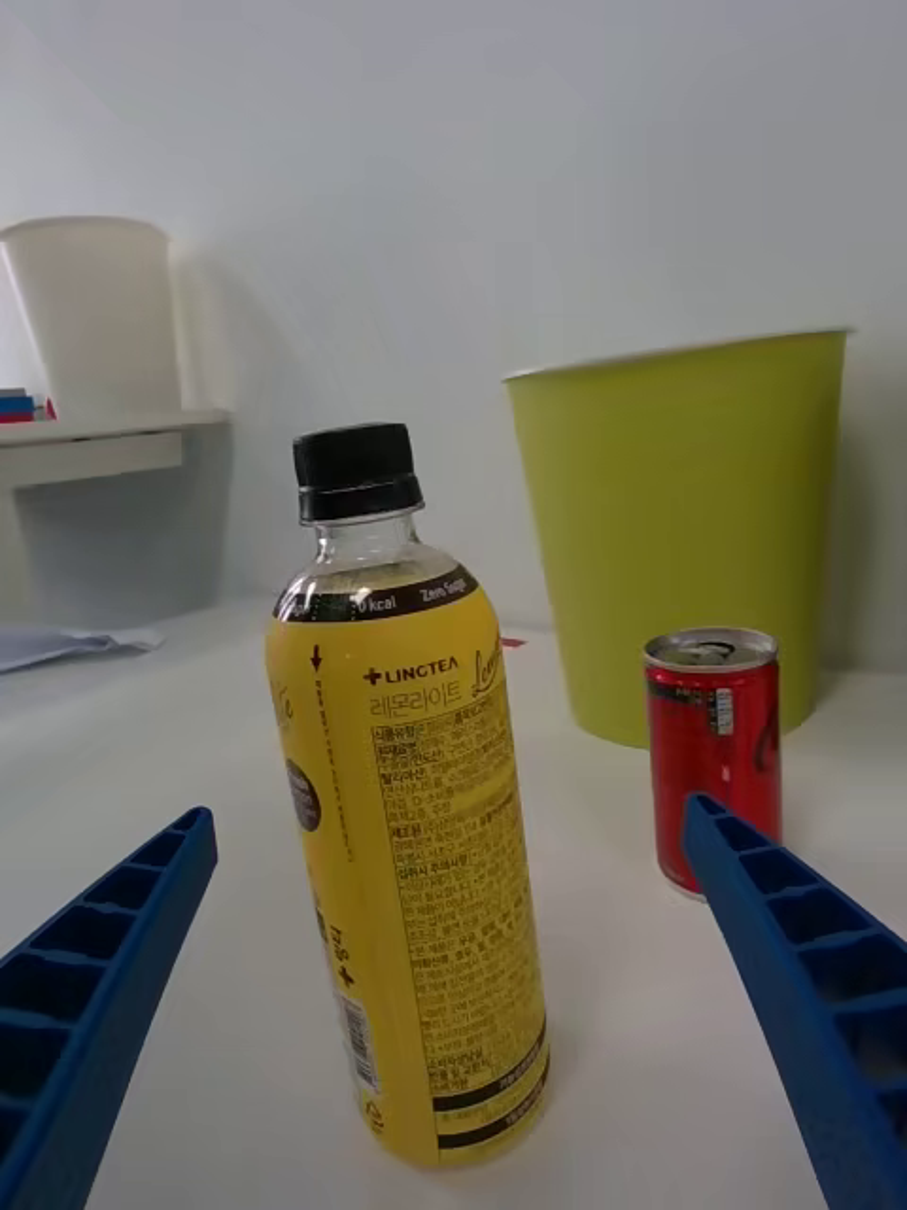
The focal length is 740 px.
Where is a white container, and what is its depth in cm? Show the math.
Pixel: (97, 311)
Edge pixels: (81, 217), (99, 422)
Size in pixels = √((99 - 81)² + (422 - 217)²) = 206 px
Actual size ≈ 23.8 cm
Distance from the camera = focal length × actual size / size in pixels = 740 × 23.8 / 206 = 85.5 cm
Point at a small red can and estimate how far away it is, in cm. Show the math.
Pixel: (711, 755)
Edge pixels: (650, 761), (778, 759)
Size in pixels = √((778 - 650)² + (761 - 759)²) = 128 px
Actual size ≈ 5.0 cm
Distance from the camera = focal length × actual size / size in pixels = 740 × 5.0 / 128 = 28.9 cm
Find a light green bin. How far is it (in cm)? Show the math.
Pixel: (679, 520)
Edge pixels: (545, 569), (827, 526)
Size in pixels = √((827 - 545)² + (569 - 526)²) = 285 px
Actual size ≈ 16.5 cm
Distance from the camera = focal length × actual size / size in pixels = 740 × 16.5 / 285 = 42.8 cm
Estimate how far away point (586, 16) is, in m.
0.526
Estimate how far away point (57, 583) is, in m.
1.422
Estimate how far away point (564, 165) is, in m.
0.569
